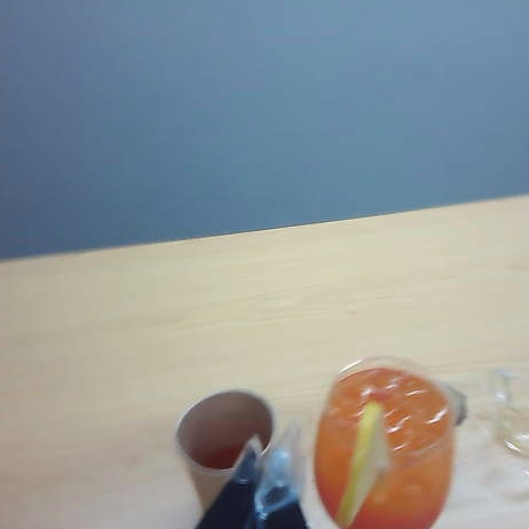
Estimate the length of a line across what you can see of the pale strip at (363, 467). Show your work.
Real size ≈ 1.8 cm
Opposite edges: (350, 464), (385, 472)
Size in the image = √((385 − 350)² + (472 − 464)²) = 36 px
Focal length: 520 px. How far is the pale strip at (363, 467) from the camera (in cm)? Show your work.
Depth = focal length × real size / size in the image = 520 × 1.8 / 36 = 26.0 cm
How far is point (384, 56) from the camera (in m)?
1.75
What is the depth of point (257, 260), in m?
0.74
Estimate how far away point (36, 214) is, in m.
1.75
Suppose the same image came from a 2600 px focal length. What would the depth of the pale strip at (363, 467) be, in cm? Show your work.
Depth = focal length × real size / size in the image = 2600 × 1.8 / 36 = 130.0 cm
